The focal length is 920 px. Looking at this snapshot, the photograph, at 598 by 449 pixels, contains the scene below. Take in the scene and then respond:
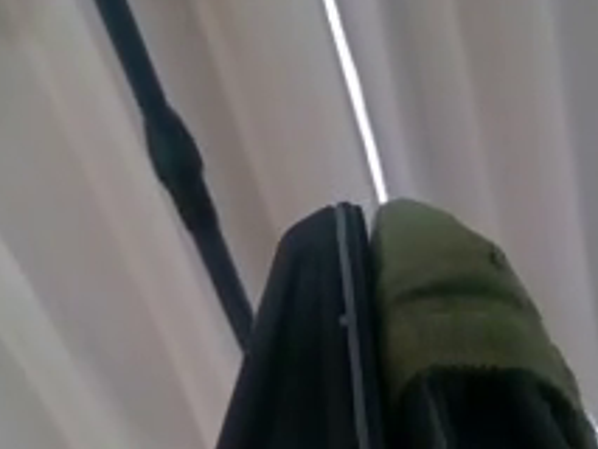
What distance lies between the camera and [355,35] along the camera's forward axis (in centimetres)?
92.2

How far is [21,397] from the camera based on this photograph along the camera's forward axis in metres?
1.208

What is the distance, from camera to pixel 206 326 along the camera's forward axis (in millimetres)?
1138

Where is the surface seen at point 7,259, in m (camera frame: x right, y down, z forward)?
(-0.344, 0.041, 1.077)

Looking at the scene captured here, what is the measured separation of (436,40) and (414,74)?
0.135 feet

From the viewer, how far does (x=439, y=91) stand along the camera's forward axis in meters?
0.958

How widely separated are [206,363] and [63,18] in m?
0.481

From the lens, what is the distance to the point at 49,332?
1143mm

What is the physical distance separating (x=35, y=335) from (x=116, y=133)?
1.047ft

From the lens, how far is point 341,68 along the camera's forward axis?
37.15 inches

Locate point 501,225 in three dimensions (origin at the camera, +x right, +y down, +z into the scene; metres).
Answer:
(0.229, 0.002, 1.060)

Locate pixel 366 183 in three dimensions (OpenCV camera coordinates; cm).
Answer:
(7.1, -4.4, 101.8)

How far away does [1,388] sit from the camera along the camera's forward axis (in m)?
1.200

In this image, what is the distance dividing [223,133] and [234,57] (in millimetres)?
85

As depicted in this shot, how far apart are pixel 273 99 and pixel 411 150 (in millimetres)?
161

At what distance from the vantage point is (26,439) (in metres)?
1.261

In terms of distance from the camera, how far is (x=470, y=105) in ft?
3.174
